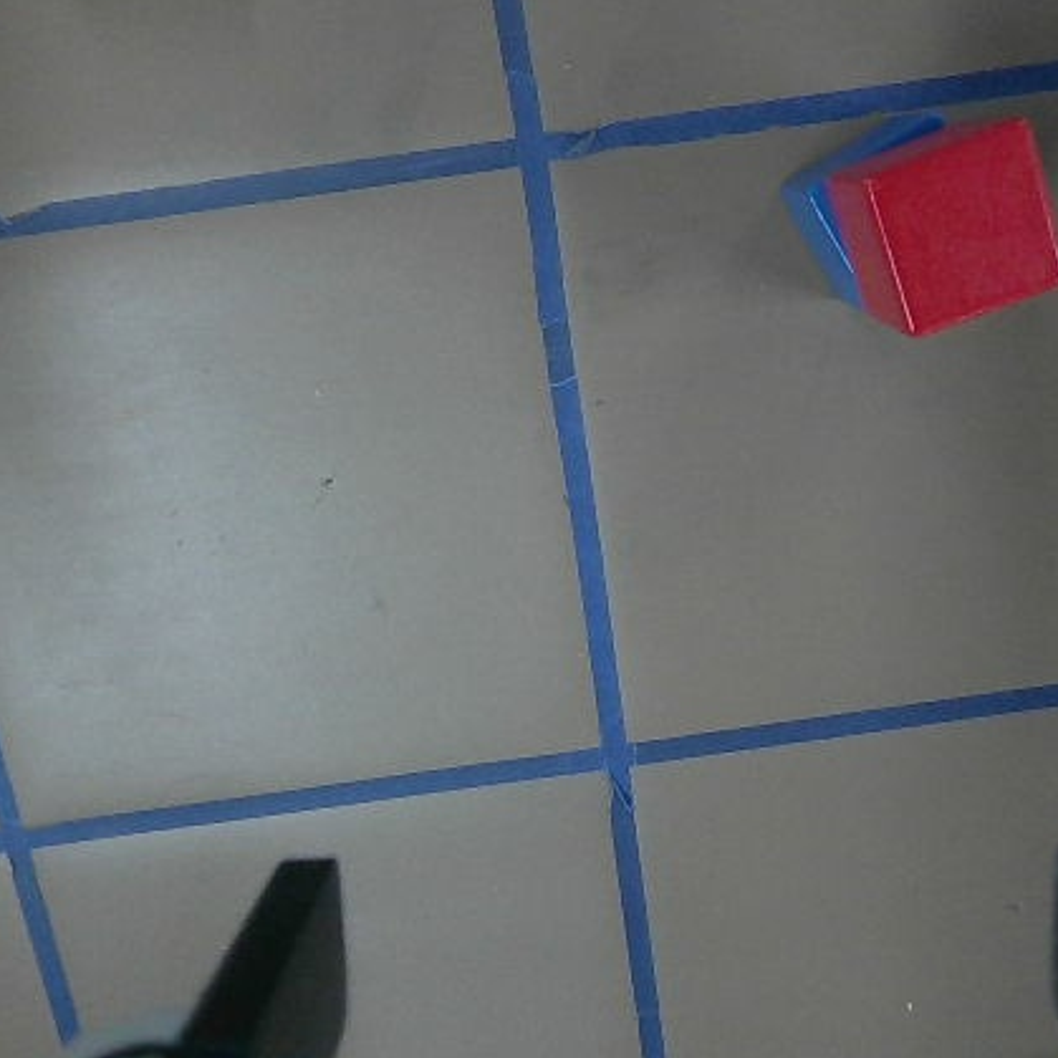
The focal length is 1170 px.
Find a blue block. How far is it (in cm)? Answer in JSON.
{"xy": [809, 188], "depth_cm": 37.9}
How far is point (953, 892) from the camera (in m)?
0.50
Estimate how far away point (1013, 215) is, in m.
0.33
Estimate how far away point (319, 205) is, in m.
0.42
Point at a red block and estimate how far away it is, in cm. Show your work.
Pixel: (948, 228)
Edge pixels: (920, 140), (982, 311)
Apparent span = sqrt((982 - 920)^2 + (311 - 140)^2) = 182 px
Physical span ≈ 5.2 cm
Depth = focal length * physical span / apparent span = 1170 * 5.2 / 182 = 33.4 cm
